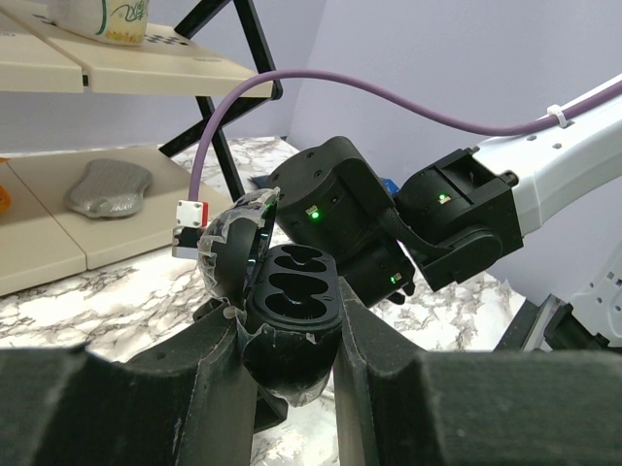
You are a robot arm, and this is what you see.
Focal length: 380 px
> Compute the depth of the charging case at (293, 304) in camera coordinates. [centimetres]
Approx. 10.6 centimetres.
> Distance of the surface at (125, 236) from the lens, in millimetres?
Approx. 475 millimetres.
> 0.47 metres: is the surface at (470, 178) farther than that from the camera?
No.
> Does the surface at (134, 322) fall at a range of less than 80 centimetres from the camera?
Yes.
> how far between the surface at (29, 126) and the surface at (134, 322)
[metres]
Approx. 0.406 metres.
